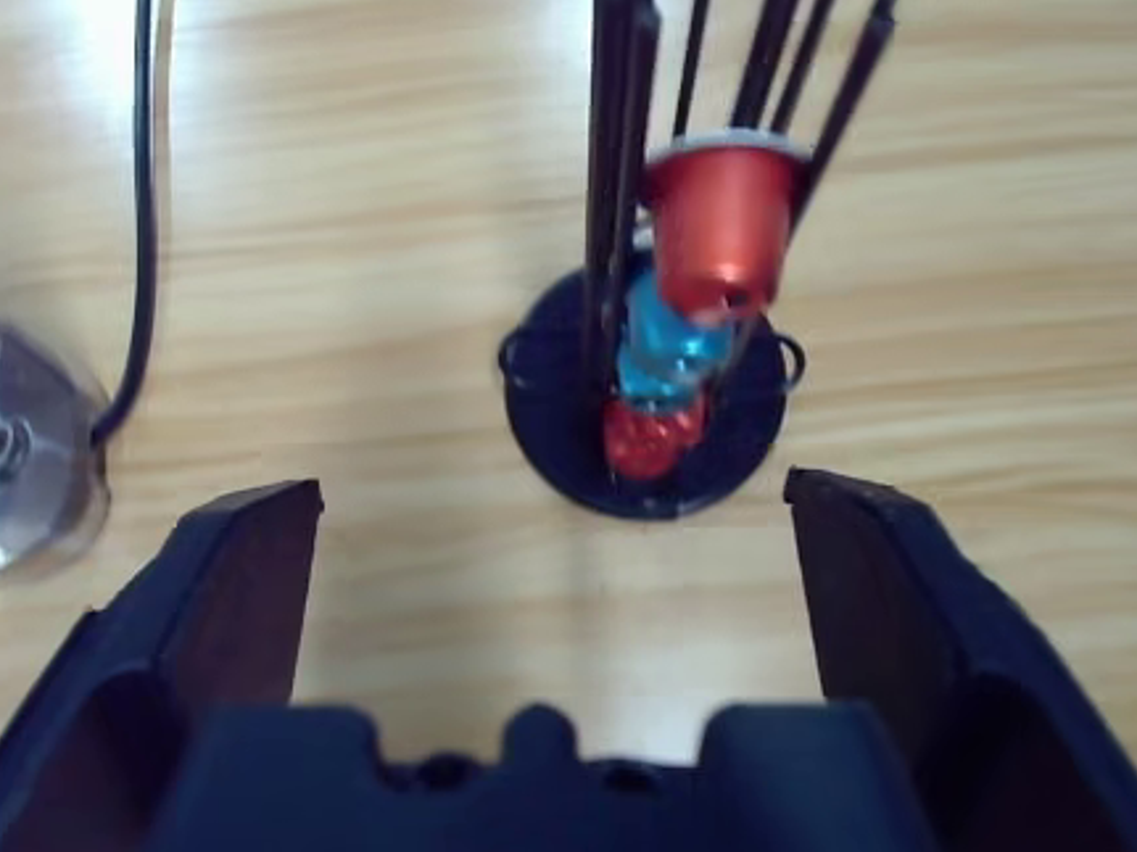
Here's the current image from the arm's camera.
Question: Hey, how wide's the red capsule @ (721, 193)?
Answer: Probably around 27 millimeters.

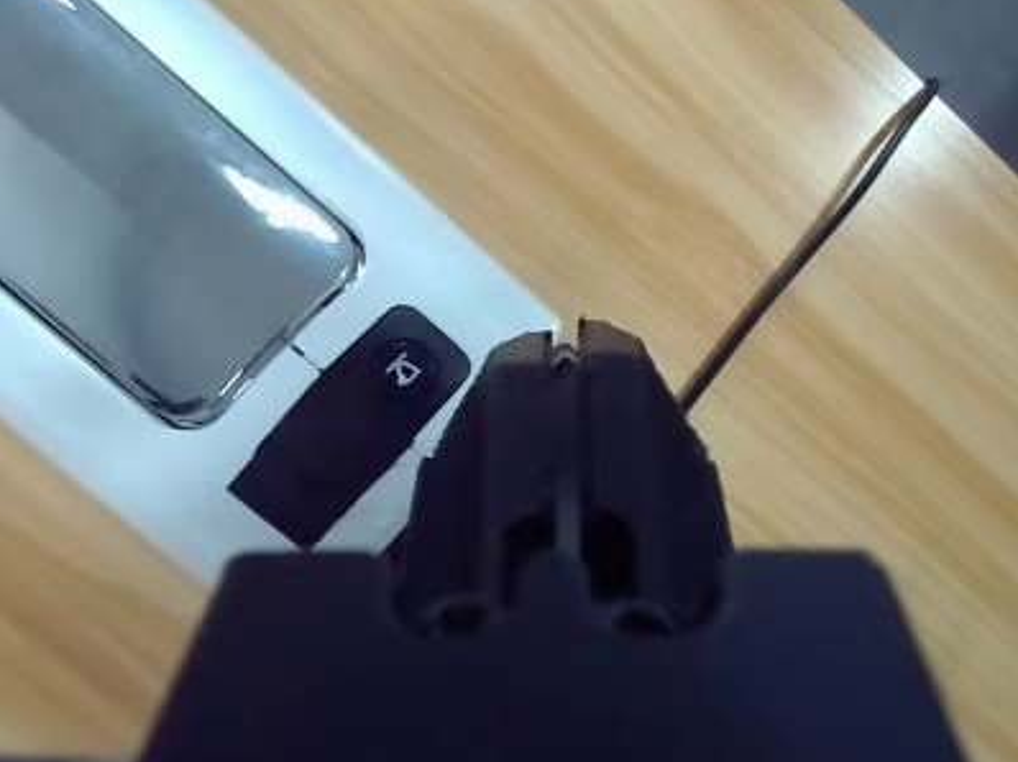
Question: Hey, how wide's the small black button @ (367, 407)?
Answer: Probably around 21 millimeters.

